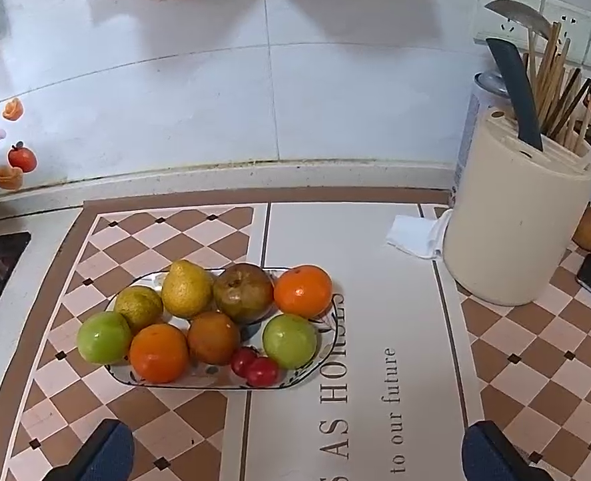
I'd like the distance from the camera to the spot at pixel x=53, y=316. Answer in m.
0.486 meters

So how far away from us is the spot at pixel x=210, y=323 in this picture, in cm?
39.6 centimeters

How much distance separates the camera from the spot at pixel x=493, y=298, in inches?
18.1 inches

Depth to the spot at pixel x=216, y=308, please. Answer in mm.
459 millimeters

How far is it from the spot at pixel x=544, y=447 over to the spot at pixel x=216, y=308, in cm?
39.8 centimeters

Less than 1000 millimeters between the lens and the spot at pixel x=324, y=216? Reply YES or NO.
YES

